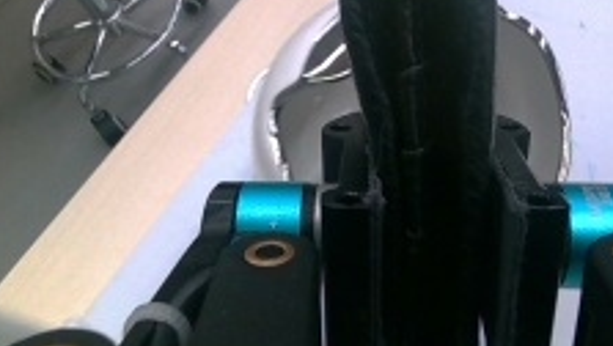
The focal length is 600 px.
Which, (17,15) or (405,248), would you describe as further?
(17,15)

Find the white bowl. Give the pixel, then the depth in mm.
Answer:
(287,111), 226 mm

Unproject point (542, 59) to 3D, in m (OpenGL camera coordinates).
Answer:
(0.100, 0.048, -0.242)

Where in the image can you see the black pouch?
(419,59)

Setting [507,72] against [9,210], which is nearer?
[507,72]

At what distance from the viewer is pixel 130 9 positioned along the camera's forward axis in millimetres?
1325

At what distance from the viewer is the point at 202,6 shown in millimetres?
1348

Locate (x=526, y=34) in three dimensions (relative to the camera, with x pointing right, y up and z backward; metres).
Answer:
(0.094, 0.059, -0.244)

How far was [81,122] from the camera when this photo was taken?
129.4 cm

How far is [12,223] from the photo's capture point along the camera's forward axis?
1220mm

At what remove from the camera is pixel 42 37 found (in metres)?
1.351

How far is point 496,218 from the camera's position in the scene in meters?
0.088

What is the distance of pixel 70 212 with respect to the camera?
15.55 inches

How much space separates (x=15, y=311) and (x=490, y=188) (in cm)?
34.9

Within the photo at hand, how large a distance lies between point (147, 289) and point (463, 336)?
26.8 cm

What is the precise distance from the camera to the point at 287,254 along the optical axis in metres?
0.079

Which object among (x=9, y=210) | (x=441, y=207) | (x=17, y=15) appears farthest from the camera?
(x=17, y=15)

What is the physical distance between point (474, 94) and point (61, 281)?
0.336 meters

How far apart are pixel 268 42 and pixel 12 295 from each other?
22.6 cm
